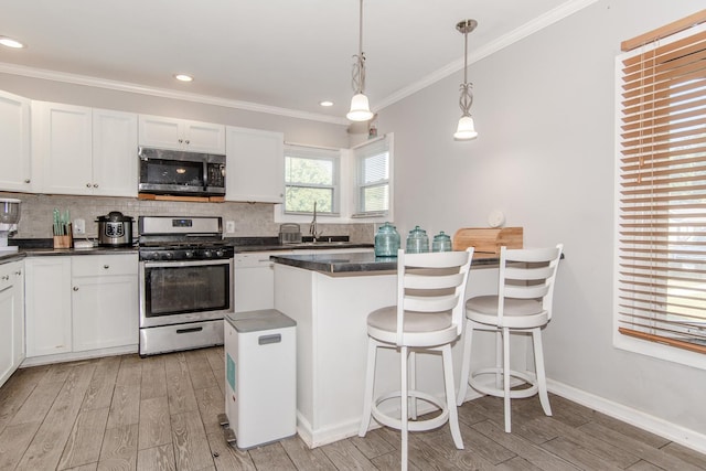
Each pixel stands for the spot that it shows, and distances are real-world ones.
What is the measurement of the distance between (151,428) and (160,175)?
2.40m

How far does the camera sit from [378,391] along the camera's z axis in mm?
2207

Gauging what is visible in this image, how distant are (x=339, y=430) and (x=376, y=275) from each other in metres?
0.83

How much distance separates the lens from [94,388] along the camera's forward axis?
2711mm

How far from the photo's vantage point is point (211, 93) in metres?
4.18

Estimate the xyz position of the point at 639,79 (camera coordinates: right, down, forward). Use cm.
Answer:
(155, -84, 214)

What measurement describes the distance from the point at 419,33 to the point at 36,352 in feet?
12.5

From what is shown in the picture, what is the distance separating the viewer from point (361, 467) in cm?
181

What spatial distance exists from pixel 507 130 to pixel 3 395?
3.90 m

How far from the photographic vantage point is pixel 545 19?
8.70ft

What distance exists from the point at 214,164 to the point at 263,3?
1840mm

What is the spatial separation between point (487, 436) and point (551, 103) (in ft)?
6.89

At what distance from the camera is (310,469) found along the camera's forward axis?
5.91 feet

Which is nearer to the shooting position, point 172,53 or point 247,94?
point 172,53

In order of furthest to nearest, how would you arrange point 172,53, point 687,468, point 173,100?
point 173,100
point 172,53
point 687,468

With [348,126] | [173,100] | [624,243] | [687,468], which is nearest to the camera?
[687,468]

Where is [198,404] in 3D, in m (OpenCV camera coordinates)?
(-0.97, 1.05, 2.47)

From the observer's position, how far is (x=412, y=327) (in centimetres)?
179

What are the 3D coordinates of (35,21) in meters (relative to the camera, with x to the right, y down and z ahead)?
(-2.19, -1.48, 2.74)

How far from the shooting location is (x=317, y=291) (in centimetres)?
200

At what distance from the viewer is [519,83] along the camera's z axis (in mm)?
2863

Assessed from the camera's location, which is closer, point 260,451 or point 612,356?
point 260,451

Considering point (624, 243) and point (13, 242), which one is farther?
point (13, 242)
